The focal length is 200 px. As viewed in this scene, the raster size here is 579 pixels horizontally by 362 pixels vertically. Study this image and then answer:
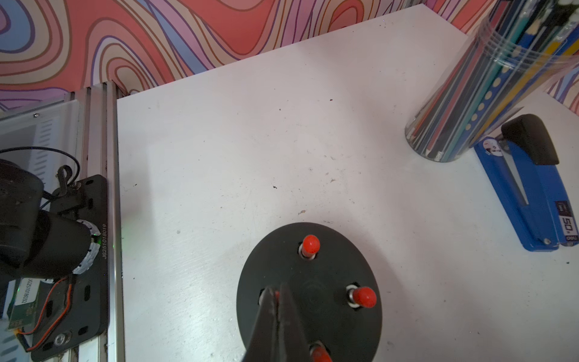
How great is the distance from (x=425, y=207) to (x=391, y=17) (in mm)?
446

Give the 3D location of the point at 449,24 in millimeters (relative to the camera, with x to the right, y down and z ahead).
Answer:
(385, -328, 457)

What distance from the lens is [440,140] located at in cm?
27.8

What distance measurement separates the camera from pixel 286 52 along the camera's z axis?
430 mm

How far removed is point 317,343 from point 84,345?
263 millimetres

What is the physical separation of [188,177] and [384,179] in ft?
0.952

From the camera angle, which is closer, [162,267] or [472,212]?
[162,267]

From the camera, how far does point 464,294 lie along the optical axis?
0.229 meters

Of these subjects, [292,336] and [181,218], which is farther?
[181,218]

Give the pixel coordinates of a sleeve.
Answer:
(276, 295)

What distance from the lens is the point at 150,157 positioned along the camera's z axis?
0.323m

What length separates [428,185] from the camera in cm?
28.9

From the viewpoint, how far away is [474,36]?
0.206 meters

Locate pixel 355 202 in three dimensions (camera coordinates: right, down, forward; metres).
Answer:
(0.105, 0.028, 0.280)

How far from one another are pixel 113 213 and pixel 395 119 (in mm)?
452

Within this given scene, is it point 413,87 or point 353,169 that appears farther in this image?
point 413,87

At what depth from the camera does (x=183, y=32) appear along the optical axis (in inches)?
15.65

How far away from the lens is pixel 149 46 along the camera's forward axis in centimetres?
39.2
